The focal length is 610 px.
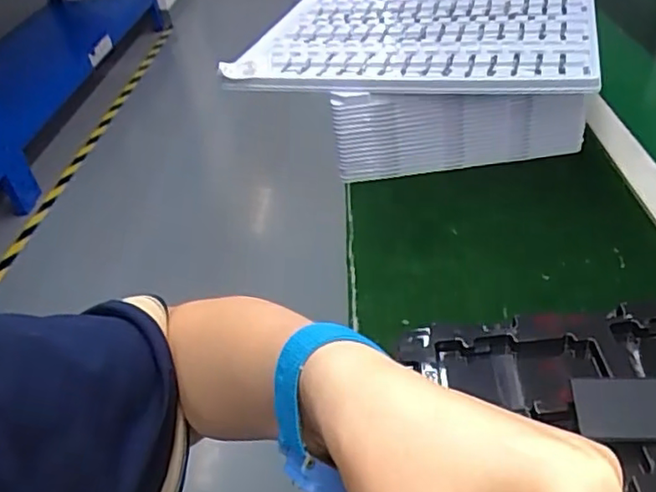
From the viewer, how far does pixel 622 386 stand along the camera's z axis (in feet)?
1.166

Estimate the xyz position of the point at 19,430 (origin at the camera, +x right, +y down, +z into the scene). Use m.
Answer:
(-0.117, 0.070, 0.243)

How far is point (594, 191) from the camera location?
23.49 inches

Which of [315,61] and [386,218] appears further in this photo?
[315,61]

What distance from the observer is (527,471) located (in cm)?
15.6

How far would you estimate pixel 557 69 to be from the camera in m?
0.601

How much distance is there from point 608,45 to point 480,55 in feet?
1.822

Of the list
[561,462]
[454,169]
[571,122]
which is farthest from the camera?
[454,169]

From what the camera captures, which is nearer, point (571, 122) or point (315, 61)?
point (571, 122)

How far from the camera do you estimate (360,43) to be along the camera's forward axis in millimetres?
729

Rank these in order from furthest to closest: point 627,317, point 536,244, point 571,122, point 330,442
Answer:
1. point 571,122
2. point 536,244
3. point 627,317
4. point 330,442

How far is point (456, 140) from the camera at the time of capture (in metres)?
0.668

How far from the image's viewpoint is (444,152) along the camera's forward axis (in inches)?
26.84

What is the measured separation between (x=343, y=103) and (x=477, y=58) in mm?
154

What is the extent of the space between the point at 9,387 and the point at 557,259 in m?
0.448

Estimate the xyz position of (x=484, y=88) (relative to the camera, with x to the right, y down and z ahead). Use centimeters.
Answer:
(15.6, -15.7, 59.6)

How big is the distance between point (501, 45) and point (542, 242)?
0.808 feet

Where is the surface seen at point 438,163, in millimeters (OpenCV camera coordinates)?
(127, -95, 694)

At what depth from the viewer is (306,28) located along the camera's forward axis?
0.801 metres

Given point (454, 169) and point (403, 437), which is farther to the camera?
point (454, 169)

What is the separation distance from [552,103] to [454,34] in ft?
0.589

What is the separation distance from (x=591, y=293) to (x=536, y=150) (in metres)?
0.210

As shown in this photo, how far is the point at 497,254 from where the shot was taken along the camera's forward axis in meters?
0.561
